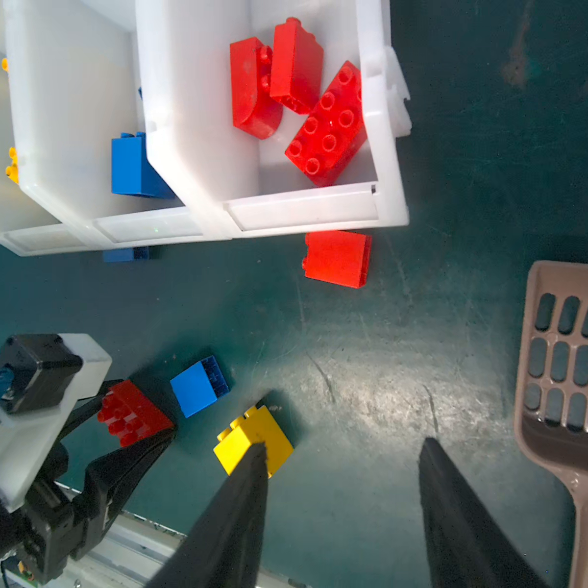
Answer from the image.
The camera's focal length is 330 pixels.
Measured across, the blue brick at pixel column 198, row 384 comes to 4.1 cm.
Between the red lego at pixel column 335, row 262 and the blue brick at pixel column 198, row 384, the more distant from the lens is the blue brick.
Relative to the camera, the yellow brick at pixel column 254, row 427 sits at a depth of 23.5 cm.
